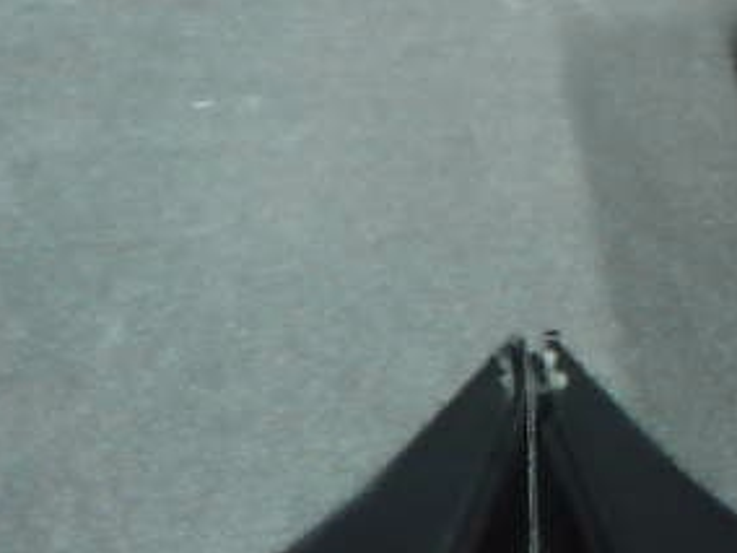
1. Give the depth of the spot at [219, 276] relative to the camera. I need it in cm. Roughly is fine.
roughly 33 centimetres
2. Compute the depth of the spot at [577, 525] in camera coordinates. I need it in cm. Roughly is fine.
roughly 9 centimetres
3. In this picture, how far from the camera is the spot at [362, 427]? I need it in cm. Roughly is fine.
roughly 29 centimetres
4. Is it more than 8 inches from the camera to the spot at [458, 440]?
no
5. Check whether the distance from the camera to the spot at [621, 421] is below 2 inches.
no
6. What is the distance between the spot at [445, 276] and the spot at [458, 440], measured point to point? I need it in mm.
roughly 217 millimetres
